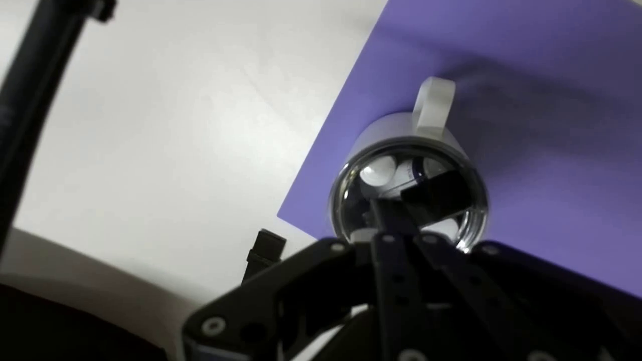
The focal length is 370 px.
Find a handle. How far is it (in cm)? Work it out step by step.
Position in the image: (435, 96)
Endpoints: (425, 133), (440, 78)
Span in the image = √((440 − 425)² + (133 − 78)²) = 57 px
True span ≈ 3.1 cm
Depth = focal length × true span / span in the image = 370 × 3.1 / 57 = 20.1 cm
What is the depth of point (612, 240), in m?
0.281
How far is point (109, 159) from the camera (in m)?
0.348
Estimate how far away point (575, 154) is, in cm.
26.7
